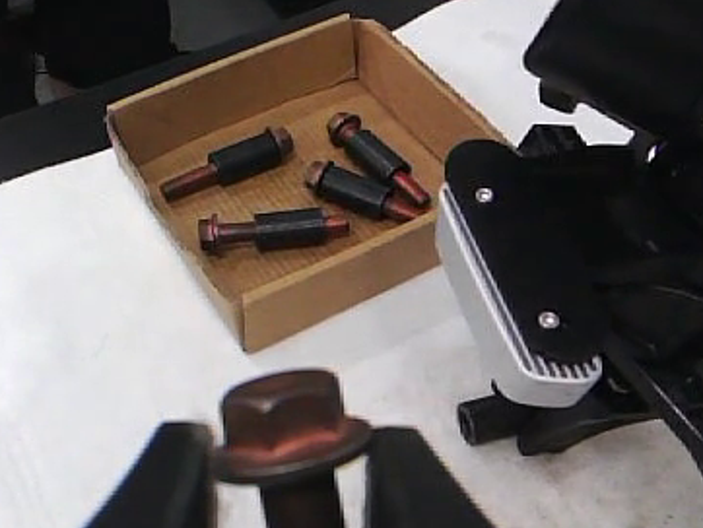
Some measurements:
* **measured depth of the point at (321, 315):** 17.2 inches
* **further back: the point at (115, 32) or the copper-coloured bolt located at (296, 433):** the point at (115, 32)
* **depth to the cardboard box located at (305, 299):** 16.5 inches
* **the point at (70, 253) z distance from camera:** 18.4 inches
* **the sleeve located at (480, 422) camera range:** 15.5 inches
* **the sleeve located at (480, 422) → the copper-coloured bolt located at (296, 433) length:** 11.4 inches
